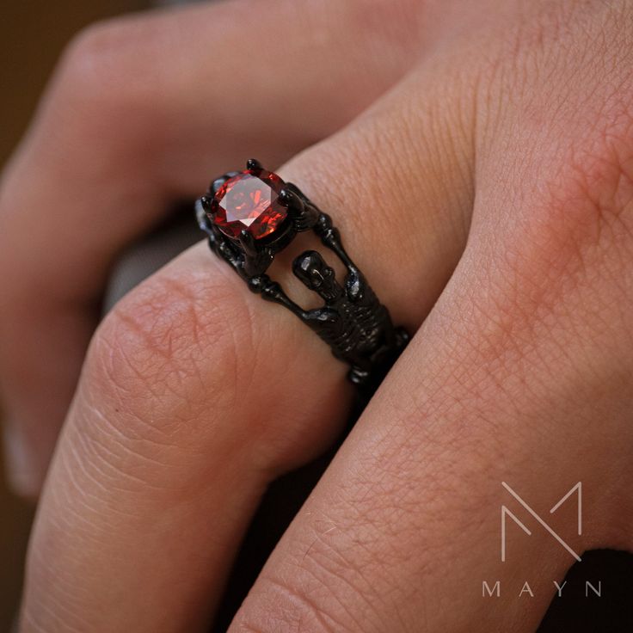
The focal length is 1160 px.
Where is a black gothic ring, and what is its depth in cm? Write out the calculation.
Location: (267, 231)
Opposite edges: (218, 178), (392, 364)
Size in the image = √((392 - 218)² + (364 - 178)²) = 255 px
Actual size ≈ 2.2 cm
Depth = focal length × actual size / size in the image = 1160 × 2.2 / 255 = 10.0 cm
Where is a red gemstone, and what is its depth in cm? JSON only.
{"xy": [249, 204], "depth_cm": 9.9}
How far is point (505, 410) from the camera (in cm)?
9.5
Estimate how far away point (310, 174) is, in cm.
10.7
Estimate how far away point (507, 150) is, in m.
0.100
